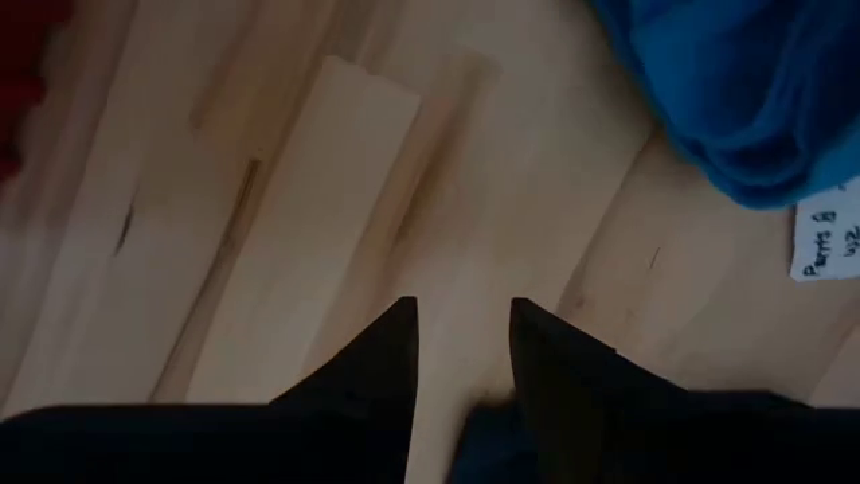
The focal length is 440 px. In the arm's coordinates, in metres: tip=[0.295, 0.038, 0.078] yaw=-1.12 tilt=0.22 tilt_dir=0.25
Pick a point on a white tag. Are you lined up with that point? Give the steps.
White tag: pixel (828, 210)
Going straight down, the gripper lands at: (449, 268)
Offset right in the image ≈ 0.168 m
Offset up in the image ≈ 0.023 m
Image right, in the arm's axes = (cos(yaw), sin(yaw)) = (cos(-1.12), sin(-1.12)) = (0.436, -0.900)
Image up, in the arm's axes = (-sin(yaw), cos(yaw)) = (0.900, 0.436)
Move = offset right × image right + offset up × image up = 0.168 × (0.436, -0.900) + 0.023 × (0.900, 0.436) = (0.094, -0.141) m
Goal = tip + move = (0.295, 0.038) + (0.094, -0.141) = (0.389, -0.103) m
Distance to move = √(0.094² + (-0.141)²) = 0.169 m
Lined up (within 0.02 m)? 0.169 ≥ 0.02, so no
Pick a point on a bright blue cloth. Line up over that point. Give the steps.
Bright blue cloth: pixel (745, 65)
Going straight down, the gripper lands at: (449, 268)
Offset right in the image ≈ 0.093 m
Offset up in the image ≈ 0.073 m
Image right, in the arm's axes = (cos(yaw), sin(yaw)) = (cos(-1.12), sin(-1.12)) = (0.436, -0.900)
Image up, in the arm's axes = (-sin(yaw), cos(yaw)) = (0.900, 0.436)
Move = offset right × image right + offset up × image up = 0.093 × (0.436, -0.900) + 0.073 × (0.900, 0.436) = (0.106, -0.052) m
Goal = tip + move = (0.295, 0.038) + (0.106, -0.052) = (0.401, -0.014) m
Distance to move = √(0.106² + (-0.052)²) = 0.118 m
Lined up before the move (within 0.02 m)? 0.118 ≥ 0.02, so no
